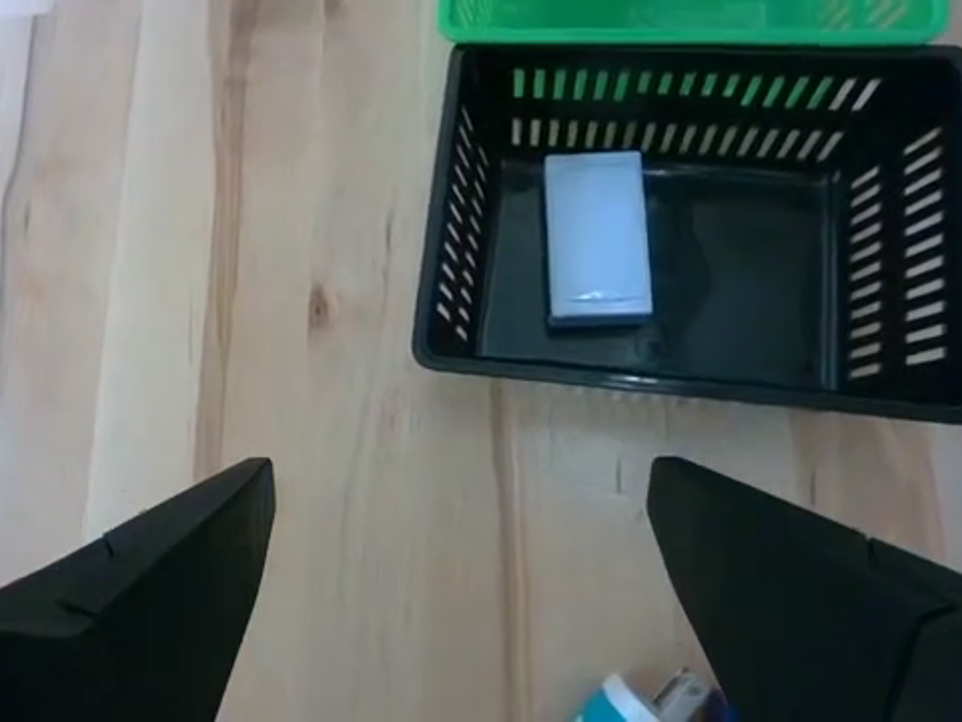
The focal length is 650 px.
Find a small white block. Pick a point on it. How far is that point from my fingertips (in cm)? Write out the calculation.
Where the fingertips would meet: at (468, 480), depth ≈ 11.0 cm
Small white block: at (596, 211), depth ≈ 23.3 cm
Forward = object depth - fingertip depth = 23.3 - 11.0 = 12.3 cm
Right of the fingertips ≈ 5.7 cm
Down from the fingertips ≈ -7.5 cm
Distance = sqrt(forward^2 + right^2 + down^2) = sqrt(12.3^2 + 5.7^2 + (-7.5)^2) = 15.5 cm
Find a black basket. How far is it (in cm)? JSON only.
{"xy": [810, 147], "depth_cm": 23.0}
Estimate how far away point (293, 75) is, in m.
0.284
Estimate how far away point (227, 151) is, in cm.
28.1
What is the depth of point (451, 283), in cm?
21.7
